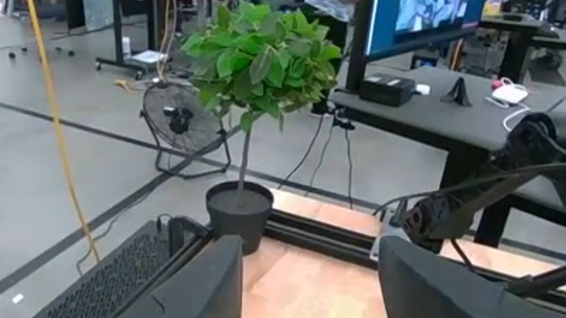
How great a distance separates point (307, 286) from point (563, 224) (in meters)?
0.595

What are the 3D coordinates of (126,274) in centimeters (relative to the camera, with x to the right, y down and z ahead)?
(-26.9, 20.0, 77.1)

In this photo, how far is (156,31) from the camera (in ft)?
16.580

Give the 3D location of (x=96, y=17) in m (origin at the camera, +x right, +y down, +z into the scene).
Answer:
(-2.085, -1.582, 5.058)

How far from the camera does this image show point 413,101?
1.305 metres

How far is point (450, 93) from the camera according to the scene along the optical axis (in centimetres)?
136.8

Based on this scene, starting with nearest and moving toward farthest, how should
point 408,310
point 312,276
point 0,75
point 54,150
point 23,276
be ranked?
point 408,310, point 312,276, point 23,276, point 54,150, point 0,75

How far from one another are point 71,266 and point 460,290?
7.443 ft

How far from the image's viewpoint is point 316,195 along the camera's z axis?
2797 millimetres

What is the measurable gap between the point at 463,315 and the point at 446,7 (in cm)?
150.2

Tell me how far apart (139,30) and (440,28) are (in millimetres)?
4527

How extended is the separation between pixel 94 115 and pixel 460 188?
357.4 centimetres

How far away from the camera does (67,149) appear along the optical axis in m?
3.164

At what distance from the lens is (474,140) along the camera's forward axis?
3.530 ft

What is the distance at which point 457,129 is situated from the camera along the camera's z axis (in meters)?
1.131

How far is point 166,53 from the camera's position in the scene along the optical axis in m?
4.876

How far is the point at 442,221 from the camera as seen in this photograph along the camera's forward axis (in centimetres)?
70.8

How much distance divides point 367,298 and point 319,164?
2445 millimetres

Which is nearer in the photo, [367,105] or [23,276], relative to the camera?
[367,105]

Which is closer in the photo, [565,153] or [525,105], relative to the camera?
[565,153]

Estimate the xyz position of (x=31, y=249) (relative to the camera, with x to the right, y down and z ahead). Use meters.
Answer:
(-1.209, 0.435, 2.131)

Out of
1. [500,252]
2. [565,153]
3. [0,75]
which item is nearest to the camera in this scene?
[565,153]

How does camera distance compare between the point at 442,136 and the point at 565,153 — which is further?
the point at 442,136
